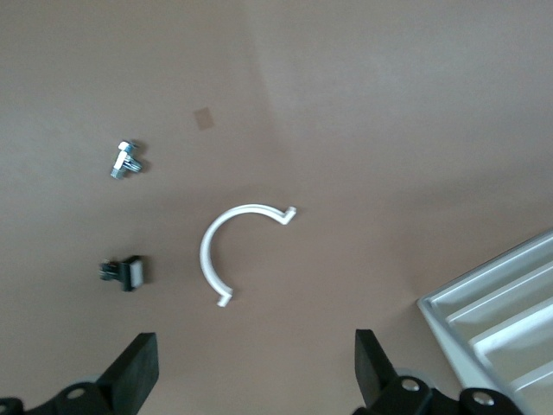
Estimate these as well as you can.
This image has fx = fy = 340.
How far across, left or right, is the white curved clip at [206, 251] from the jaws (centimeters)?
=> My estimate is 10.6 cm left.
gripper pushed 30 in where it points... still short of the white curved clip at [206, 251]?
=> No
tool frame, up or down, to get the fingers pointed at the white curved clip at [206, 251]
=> The gripper should go down.
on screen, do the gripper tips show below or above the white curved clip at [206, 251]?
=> In the photo, the gripper tips are below the white curved clip at [206, 251].
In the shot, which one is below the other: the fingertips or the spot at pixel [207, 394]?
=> In the shot, the spot at pixel [207, 394] is below the fingertips.
